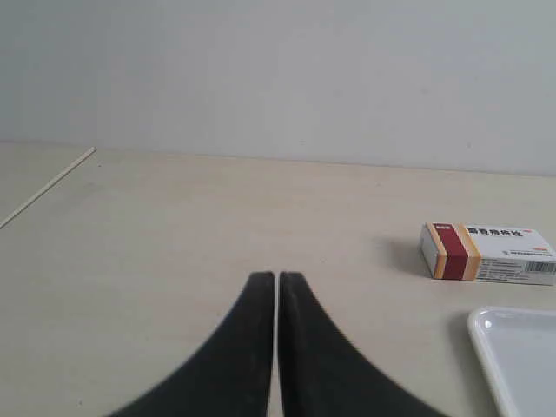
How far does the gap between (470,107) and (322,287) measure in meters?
0.376

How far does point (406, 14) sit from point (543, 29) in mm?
177

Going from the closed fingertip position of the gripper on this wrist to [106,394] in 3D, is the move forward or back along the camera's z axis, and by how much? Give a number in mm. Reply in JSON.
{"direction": "forward", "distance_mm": 202}

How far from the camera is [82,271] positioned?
17.69 inches

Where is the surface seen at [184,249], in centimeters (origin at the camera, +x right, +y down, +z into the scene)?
(-10.4, 6.8, 48.4)

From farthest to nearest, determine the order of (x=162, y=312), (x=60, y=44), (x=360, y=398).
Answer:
(x=60, y=44)
(x=162, y=312)
(x=360, y=398)

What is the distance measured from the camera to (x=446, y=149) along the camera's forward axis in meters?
0.665

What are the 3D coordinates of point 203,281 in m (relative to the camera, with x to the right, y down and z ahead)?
(-0.074, 0.094, 0.436)

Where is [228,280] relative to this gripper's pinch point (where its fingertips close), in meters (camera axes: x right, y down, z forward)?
(-0.050, 0.061, 0.318)

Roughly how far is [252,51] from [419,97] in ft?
0.827

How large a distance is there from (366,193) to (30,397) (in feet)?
1.473

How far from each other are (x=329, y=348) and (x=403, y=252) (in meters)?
0.431

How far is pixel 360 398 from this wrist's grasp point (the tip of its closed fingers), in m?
0.058

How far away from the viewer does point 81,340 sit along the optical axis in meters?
0.368

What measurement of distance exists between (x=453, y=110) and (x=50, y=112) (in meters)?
0.639

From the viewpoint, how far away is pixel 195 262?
463 mm

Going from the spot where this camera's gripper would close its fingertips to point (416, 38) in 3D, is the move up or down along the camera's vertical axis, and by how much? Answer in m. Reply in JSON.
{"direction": "up", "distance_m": 0.237}

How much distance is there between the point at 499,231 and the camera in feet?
1.537

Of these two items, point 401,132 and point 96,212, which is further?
point 401,132

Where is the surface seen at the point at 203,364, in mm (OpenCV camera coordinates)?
(-12, 29, 72)

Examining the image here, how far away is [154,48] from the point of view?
0.637 m

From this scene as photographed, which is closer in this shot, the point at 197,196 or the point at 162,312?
the point at 162,312

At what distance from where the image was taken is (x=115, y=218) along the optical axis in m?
0.542

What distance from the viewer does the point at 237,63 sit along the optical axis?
63.3cm

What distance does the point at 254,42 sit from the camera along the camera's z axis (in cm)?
61.4

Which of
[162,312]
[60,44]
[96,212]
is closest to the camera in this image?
[162,312]

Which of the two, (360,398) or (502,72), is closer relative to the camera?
(360,398)
